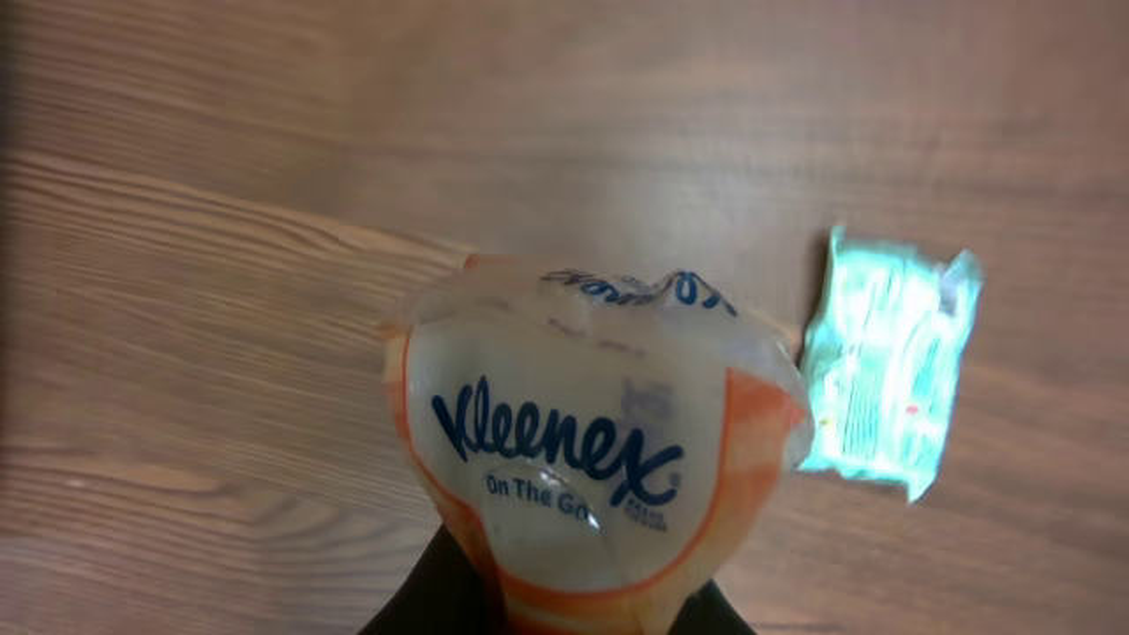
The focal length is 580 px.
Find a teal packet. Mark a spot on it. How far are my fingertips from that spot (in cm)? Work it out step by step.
Where the fingertips would meet: pixel (560, 522), depth ≈ 9.5 cm
Teal packet: pixel (895, 316), depth ≈ 27.4 cm
Ahead = object depth − fingertip depth = 27.4 − 9.5 = 17.9 cm
Right of the fingertips ≈ 15.9 cm
Down from the fingertips ≈ -3.5 cm
Total distance = √(ahead² + right² + down²) = √(17.9² + 15.9² + (-3.5)²) = 24.2 cm
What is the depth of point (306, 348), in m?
0.317
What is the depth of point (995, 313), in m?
0.299
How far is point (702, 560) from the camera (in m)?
0.062
